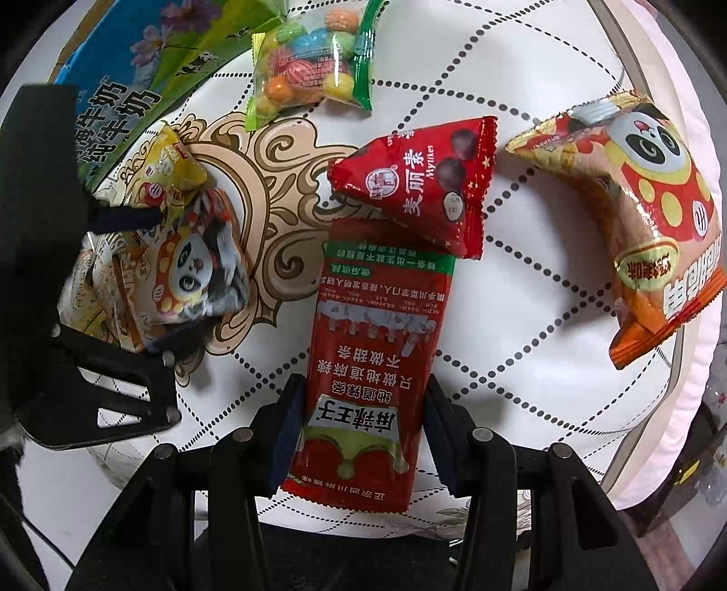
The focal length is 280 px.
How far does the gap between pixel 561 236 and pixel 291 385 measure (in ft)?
0.433

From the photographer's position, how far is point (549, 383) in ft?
0.361

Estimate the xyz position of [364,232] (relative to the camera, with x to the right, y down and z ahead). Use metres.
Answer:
(0.001, -0.031, 0.114)

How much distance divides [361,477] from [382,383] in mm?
43

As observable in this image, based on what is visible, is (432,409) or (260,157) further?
(260,157)

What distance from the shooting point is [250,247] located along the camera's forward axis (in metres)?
0.143

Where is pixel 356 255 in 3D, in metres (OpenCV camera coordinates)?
(-0.002, -0.021, 0.114)

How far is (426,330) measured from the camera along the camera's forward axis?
0.358 ft

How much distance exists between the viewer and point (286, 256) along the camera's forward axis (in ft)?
0.455

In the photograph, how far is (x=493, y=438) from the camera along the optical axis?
0.065 meters

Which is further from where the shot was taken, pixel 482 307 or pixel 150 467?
pixel 482 307

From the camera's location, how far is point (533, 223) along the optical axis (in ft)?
0.329

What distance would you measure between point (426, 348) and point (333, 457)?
0.060 meters

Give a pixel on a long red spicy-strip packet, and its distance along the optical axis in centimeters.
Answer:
[373, 359], 10.9 centimeters

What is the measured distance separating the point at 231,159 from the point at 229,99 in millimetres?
51

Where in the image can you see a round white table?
[545,282]

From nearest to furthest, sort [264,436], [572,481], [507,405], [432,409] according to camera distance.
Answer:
[572,481] → [264,436] → [432,409] → [507,405]

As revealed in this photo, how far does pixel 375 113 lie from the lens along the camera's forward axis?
0.364 ft

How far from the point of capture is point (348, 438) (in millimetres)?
107
